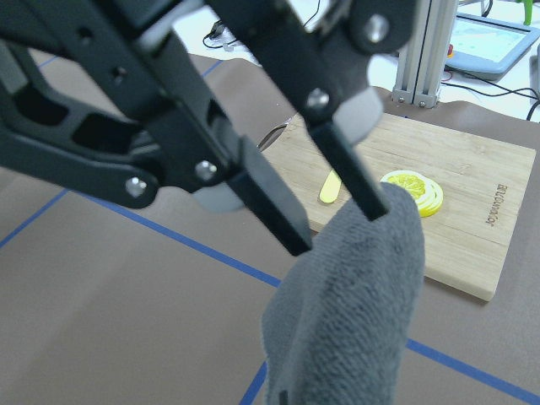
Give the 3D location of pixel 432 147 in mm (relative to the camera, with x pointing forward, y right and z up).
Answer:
(528, 218, 73)

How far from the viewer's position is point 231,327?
40.4cm

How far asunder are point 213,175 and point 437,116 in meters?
0.564

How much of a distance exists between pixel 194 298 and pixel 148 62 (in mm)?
377

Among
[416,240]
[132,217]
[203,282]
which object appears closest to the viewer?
[416,240]

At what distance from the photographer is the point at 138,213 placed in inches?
21.05

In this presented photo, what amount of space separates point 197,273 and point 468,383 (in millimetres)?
293

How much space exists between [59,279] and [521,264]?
1.723 ft

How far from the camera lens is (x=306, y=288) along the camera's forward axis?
0.182 m

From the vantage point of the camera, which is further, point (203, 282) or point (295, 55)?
point (203, 282)

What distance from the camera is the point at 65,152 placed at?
102 mm

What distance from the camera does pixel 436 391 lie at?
0.340 meters

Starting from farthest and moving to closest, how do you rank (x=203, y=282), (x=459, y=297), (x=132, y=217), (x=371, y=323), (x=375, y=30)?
(x=132, y=217), (x=203, y=282), (x=459, y=297), (x=371, y=323), (x=375, y=30)

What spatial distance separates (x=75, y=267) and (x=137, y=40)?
46.7 cm

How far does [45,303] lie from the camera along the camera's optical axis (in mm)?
452

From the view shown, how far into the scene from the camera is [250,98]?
0.692 metres

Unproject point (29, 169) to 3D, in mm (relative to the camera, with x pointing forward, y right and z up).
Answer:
(105, -65, 9)

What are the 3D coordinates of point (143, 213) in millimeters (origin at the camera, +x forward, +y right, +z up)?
(532, -173, -17)

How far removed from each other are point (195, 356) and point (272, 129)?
1.198 ft

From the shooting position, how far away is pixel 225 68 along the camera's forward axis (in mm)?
771

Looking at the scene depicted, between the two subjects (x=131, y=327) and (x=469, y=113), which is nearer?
(x=131, y=327)

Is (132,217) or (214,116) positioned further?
(132,217)

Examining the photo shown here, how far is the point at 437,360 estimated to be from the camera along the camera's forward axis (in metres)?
0.358
